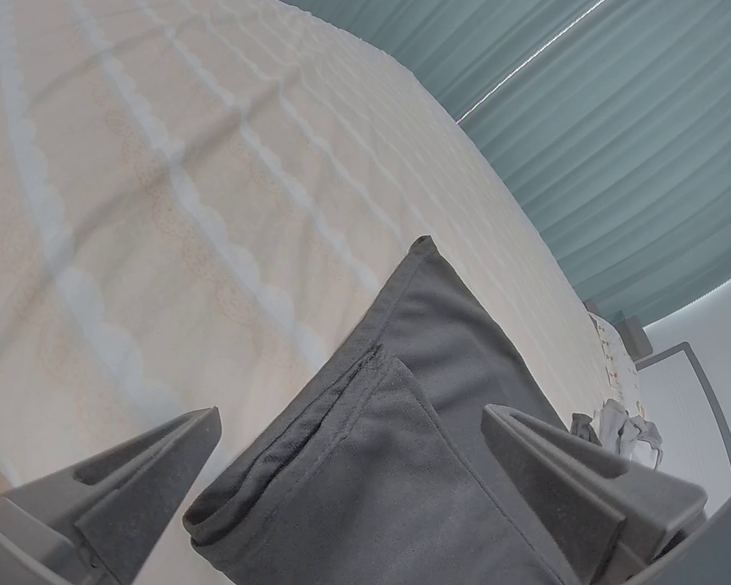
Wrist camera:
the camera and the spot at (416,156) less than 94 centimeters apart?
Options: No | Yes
Yes

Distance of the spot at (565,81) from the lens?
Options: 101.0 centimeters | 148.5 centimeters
101.0 centimeters

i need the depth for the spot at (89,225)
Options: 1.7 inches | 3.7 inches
3.7 inches

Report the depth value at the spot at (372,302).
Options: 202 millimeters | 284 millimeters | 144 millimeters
202 millimeters

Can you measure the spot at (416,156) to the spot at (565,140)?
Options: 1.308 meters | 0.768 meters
1.308 meters

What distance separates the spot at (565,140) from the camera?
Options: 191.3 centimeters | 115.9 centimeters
115.9 centimeters

